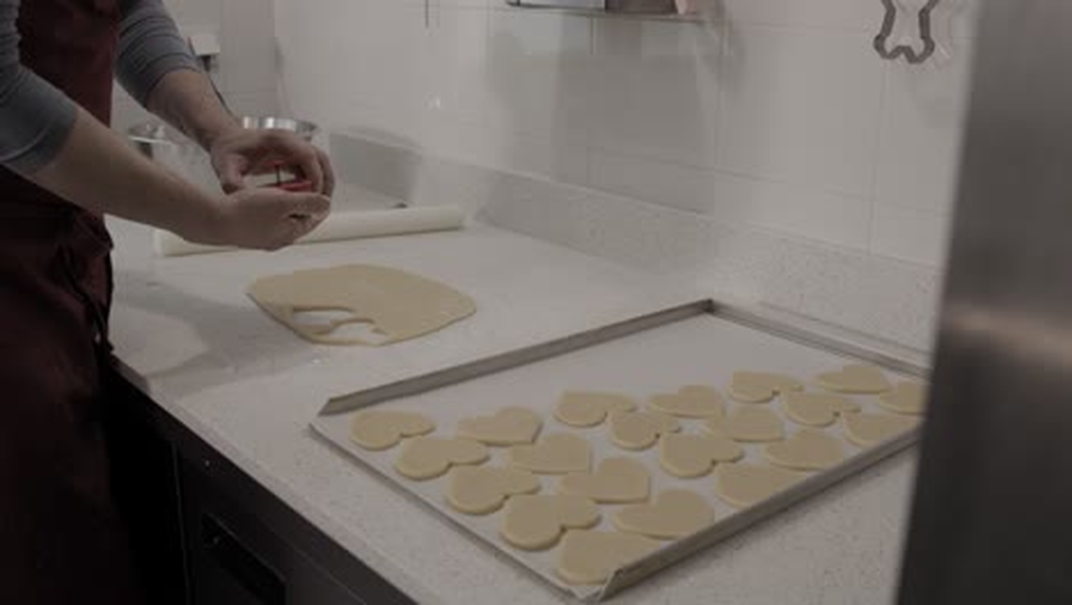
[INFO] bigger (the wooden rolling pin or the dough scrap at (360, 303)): wooden rolling pin
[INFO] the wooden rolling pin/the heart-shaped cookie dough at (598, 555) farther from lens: wooden rolling pin
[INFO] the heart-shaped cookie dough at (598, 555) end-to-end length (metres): 0.10
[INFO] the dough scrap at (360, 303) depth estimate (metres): 1.95
